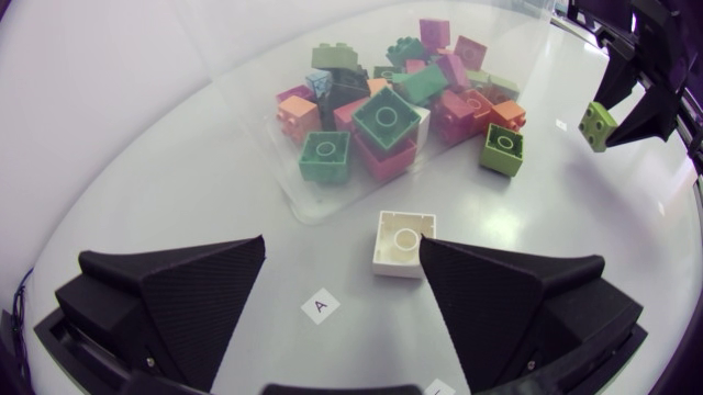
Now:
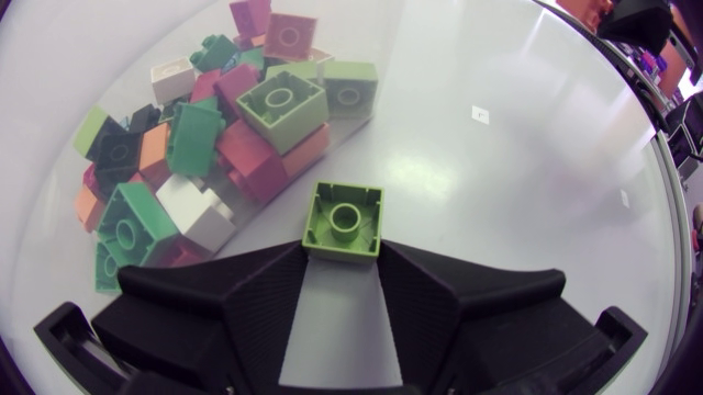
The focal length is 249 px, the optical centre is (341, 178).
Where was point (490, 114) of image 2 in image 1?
[567, 126]
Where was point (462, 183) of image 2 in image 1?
[551, 155]
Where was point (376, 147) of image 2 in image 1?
hidden
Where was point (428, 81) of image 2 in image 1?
[530, 100]
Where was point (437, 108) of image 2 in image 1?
[536, 115]
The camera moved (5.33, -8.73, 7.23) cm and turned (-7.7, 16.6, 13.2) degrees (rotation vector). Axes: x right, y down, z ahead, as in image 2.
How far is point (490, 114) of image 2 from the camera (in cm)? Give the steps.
Match in image 1: (567, 126)
Lens distortion: too large to triangulate
Depth ≈ 16.5 cm
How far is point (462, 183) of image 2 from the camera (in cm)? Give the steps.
Match in image 1: (551, 155)
Lens distortion: too large to triangulate
Depth ≈ 13.6 cm
